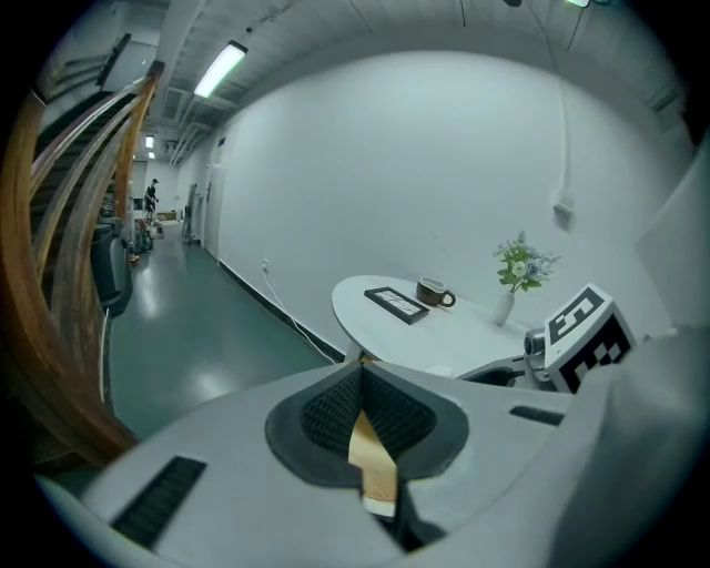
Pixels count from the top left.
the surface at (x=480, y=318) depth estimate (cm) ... 50.7
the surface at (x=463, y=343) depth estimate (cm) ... 33.9
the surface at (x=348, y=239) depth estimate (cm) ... 91.2
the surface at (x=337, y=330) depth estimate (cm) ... 106.8
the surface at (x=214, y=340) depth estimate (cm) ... 91.0
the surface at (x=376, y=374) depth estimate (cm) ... 8.7
